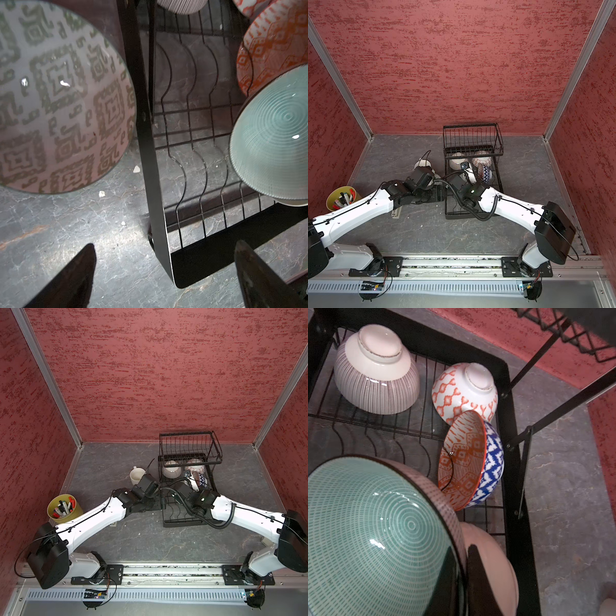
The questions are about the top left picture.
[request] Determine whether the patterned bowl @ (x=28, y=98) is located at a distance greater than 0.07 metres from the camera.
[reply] Yep.
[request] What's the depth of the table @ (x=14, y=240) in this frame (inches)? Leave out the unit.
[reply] 7.2
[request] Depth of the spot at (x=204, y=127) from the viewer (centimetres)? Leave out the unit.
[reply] 25.2
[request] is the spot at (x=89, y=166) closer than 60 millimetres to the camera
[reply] Nope.
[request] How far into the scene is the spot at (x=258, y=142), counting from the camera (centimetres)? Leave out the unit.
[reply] 16.9
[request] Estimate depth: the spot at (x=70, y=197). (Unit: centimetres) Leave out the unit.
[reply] 19.7
